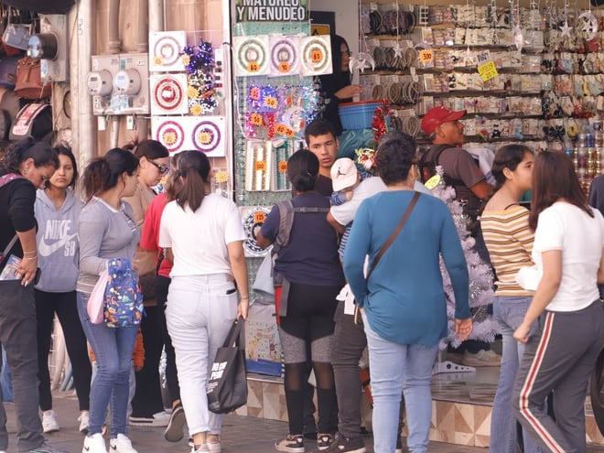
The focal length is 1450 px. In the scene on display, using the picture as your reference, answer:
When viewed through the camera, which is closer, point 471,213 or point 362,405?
point 362,405

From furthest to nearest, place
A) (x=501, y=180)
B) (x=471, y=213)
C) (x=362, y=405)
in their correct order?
(x=471, y=213) > (x=362, y=405) > (x=501, y=180)

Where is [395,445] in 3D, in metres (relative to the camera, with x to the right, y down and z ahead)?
(0.51, 1.19, 7.84)

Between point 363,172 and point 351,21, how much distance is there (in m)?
2.15

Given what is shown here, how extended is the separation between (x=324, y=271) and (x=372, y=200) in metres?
1.36

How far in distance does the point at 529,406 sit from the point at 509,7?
7.44 meters

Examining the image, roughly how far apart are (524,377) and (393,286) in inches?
36.5

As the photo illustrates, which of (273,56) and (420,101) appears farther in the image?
(420,101)

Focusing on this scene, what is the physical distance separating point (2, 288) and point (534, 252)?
11.2ft

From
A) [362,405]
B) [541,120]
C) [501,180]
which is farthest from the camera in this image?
[541,120]

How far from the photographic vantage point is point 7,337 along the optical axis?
8942 millimetres

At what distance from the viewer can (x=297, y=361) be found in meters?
9.29

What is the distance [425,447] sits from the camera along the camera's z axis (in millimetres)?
8013

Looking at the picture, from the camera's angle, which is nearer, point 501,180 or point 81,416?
point 501,180

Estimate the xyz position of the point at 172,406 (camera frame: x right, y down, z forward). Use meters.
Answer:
(-0.88, 1.23, 9.91)

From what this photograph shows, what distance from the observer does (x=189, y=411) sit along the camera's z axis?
8.81 m

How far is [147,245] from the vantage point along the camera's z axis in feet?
30.5

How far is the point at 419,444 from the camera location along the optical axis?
7975 millimetres

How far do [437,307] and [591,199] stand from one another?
40.5 inches

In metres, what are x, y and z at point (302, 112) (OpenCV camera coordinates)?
(0.00, -0.90, 11.37)

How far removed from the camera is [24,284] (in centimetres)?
892

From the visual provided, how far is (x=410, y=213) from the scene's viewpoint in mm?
7800

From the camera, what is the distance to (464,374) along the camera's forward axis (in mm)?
10792
